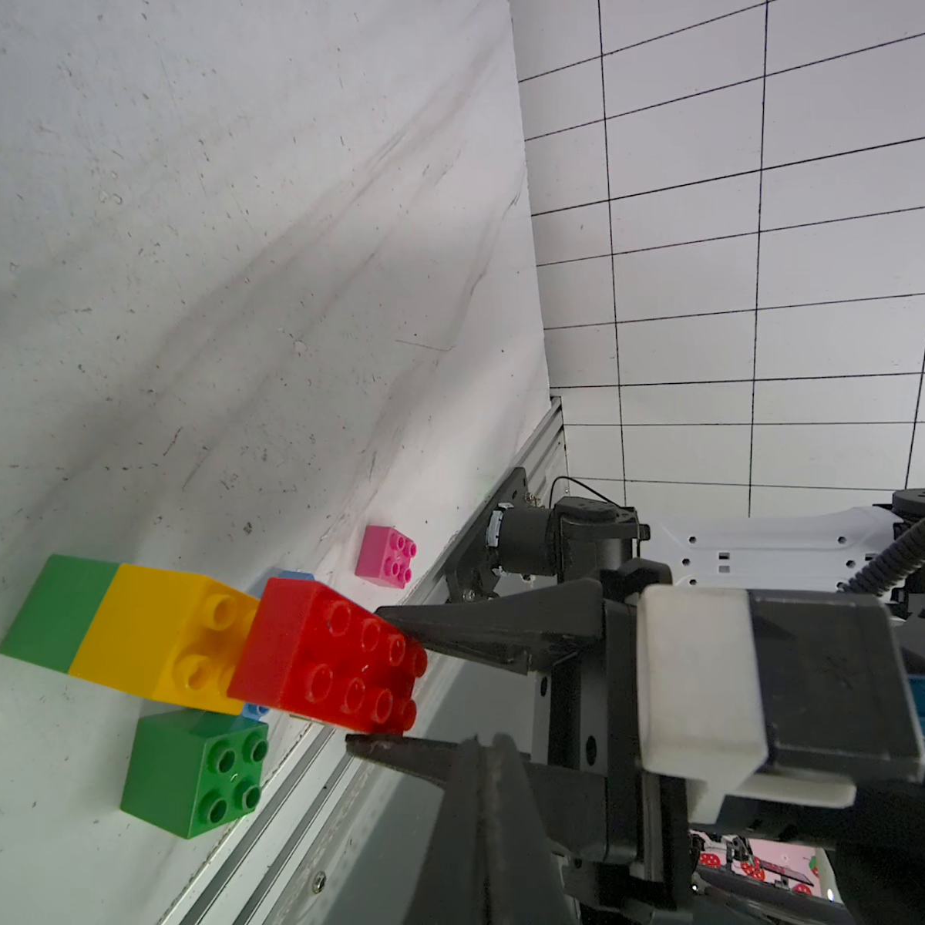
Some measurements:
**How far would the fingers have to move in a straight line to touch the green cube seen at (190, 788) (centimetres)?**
14.7 cm

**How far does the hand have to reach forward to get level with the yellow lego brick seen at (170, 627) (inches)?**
1.7 in

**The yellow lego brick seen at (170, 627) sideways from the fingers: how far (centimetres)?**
7.9 cm left

